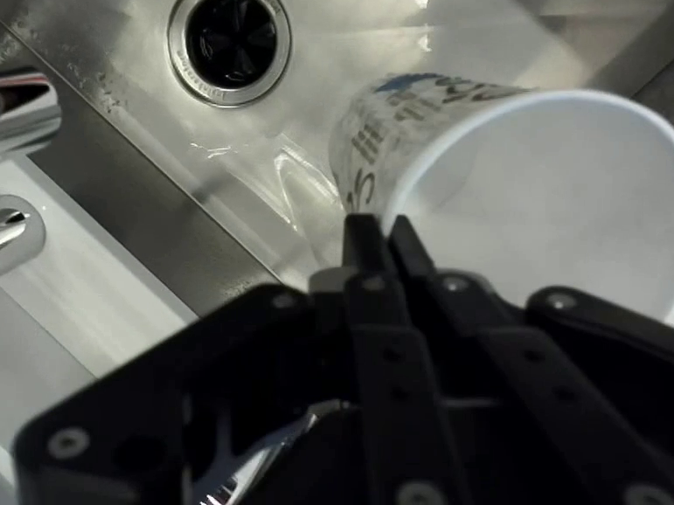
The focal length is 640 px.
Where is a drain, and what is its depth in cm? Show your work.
Pixel: (230, 27)
Endpoints: (168, 40), (289, 40)
Apparent span = 289 - 168 = 121 px
Actual span ≈ 11.3 cm
Depth = focal length · actual span / apparent span = 640 · 11.3 / 121 = 59.8 cm
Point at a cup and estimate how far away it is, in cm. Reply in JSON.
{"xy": [537, 178], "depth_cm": 20.7}
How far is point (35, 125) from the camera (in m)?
0.195
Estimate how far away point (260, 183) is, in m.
0.605
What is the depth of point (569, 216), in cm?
19.6
